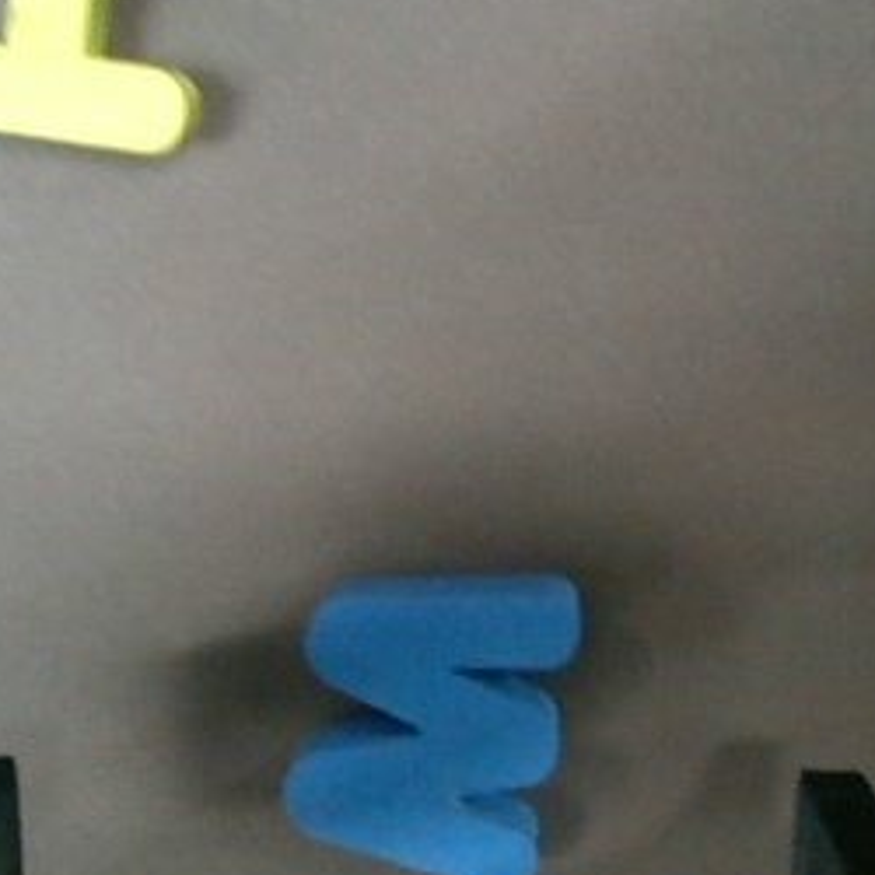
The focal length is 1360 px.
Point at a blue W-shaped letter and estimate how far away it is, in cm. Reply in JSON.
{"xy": [407, 785], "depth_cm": 16.0}
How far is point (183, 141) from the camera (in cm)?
15.2
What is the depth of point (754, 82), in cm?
15.4
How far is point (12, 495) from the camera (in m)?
0.16
